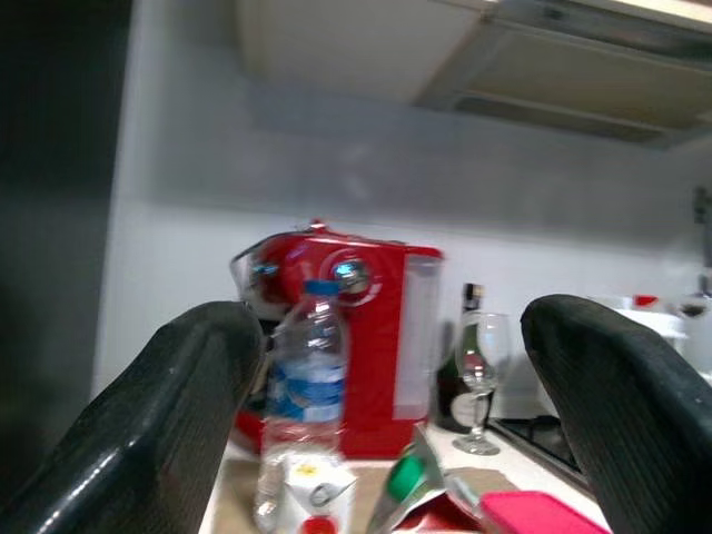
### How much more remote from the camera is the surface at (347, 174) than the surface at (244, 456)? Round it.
About 12 inches.

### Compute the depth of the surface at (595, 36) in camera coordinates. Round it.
About 22 inches.

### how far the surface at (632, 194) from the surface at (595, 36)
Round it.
About 17 inches.

